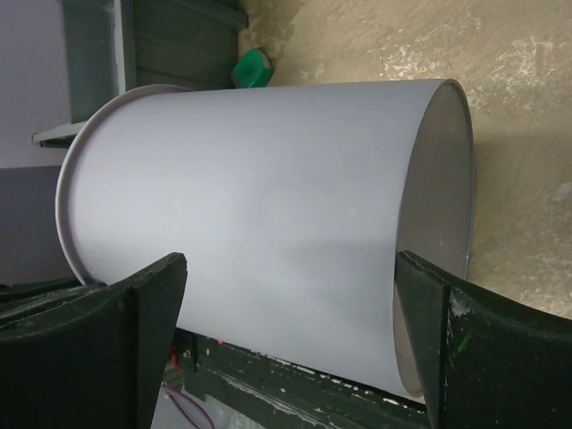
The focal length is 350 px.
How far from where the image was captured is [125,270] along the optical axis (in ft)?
0.817

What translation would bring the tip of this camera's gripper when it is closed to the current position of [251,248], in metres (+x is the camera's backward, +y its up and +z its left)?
(-0.029, 0.001, 0.019)

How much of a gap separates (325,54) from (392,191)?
289 mm

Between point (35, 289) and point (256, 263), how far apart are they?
0.227 metres

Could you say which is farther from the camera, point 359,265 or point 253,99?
point 253,99

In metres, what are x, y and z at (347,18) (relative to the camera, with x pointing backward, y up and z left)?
(-0.360, 0.208, -0.057)

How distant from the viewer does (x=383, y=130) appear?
0.160 m

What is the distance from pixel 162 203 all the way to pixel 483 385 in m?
0.191

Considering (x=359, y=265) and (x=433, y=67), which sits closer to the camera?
(x=359, y=265)

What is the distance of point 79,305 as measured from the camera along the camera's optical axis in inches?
3.51

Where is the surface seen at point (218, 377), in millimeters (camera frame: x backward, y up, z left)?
(-573, -260, 121)

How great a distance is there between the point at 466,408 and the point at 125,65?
38.8cm

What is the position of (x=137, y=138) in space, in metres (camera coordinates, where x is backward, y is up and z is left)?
(-0.249, 0.058, 0.111)

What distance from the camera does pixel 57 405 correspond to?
70 millimetres

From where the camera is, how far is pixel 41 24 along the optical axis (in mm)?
738

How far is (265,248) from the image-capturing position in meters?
0.174

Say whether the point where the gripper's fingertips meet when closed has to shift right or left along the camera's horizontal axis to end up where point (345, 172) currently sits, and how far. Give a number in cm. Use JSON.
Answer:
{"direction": "right", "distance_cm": 2.5}

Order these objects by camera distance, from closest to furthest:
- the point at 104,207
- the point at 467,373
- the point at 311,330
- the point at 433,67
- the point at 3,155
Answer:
the point at 467,373
the point at 311,330
the point at 104,207
the point at 433,67
the point at 3,155

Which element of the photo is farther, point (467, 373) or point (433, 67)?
point (433, 67)

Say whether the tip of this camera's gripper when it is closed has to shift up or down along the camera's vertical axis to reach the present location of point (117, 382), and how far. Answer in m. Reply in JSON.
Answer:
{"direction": "down", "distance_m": 0.027}

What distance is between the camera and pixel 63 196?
0.273 meters

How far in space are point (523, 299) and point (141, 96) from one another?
0.359 meters

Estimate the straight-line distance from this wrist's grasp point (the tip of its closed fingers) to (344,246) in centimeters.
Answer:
2.5

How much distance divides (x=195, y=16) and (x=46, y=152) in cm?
56.3

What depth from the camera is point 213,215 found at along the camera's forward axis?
192mm

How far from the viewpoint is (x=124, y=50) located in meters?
0.343

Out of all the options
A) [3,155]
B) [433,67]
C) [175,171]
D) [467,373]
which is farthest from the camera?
[3,155]
